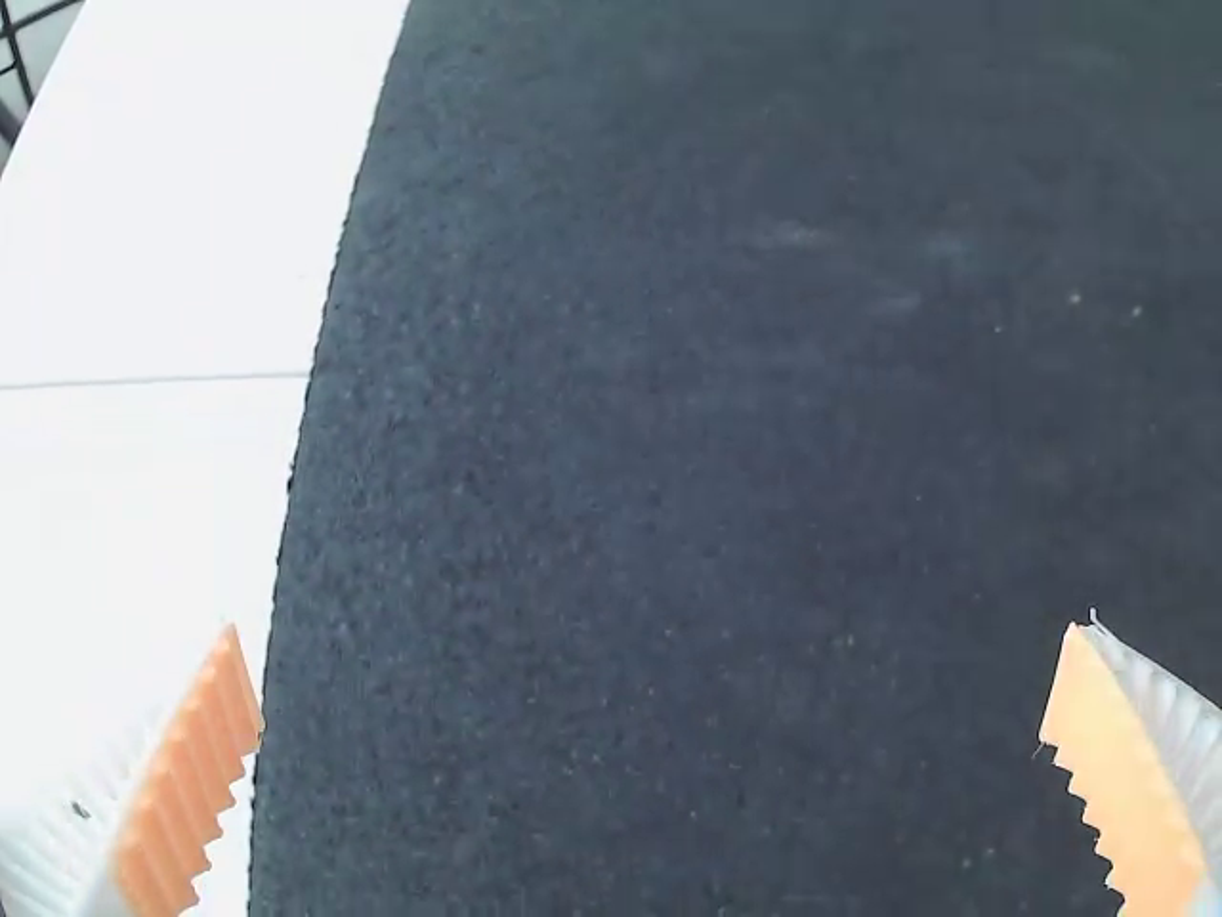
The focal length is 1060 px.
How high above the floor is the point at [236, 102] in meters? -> 0.000
